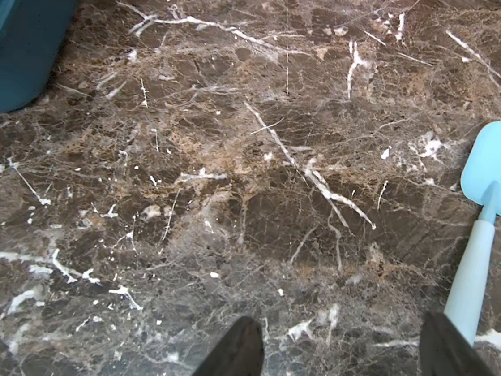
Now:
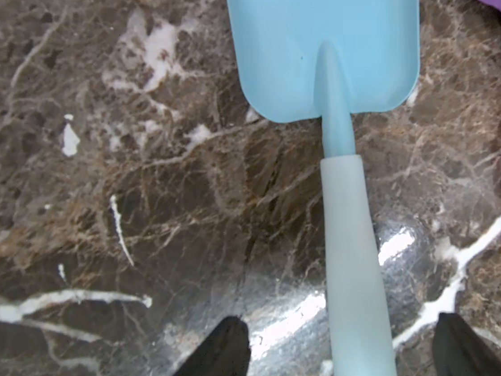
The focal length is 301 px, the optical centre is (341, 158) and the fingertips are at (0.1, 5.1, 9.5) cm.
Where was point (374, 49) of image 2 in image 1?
out of view
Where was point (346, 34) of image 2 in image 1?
out of view
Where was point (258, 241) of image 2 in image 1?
[429, 236]
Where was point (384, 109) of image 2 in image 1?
out of view
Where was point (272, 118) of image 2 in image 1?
[464, 193]
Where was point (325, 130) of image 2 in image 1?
[484, 210]
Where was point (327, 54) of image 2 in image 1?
[495, 185]
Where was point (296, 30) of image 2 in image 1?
[490, 170]
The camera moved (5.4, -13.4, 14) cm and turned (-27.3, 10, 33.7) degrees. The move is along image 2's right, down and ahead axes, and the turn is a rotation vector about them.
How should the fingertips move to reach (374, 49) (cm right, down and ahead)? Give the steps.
Match in image 1: out of view, so can't triangulate
Estimated depth ≈ 11.8 cm
Right of the camera ≈ 1.3 cm
Down from the camera ≈ -4.0 cm
From the fingertips = (right, down, depth) - fingertips = (1.3, -4.0, 11.8) - (0.1, 5.1, 9.5) = (1.2, -9.1, 2.3) cm
Between the fingers? no
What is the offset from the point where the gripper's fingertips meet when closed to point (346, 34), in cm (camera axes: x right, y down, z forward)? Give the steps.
Match in image 1: out of view, so can't triangulate
Estimated depth ≈ 11.5 cm
Right of the camera ≈ 0.2 cm
Down from the camera ≈ -4.4 cm
From the fingertips = (right, down, depth) - fingertips = (0.2, -4.4, 11.5) - (0.1, 5.1, 9.5) = (0.1, -9.5, 2.0) cm
Between the fingers? no
